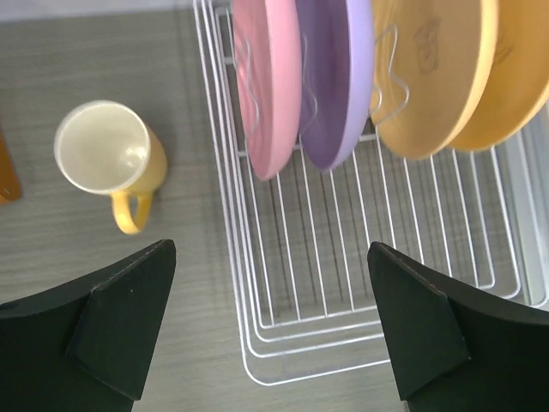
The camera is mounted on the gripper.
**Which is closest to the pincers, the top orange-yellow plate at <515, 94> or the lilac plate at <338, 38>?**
The lilac plate

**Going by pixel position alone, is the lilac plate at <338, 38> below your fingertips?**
No

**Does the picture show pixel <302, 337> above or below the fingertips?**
Below

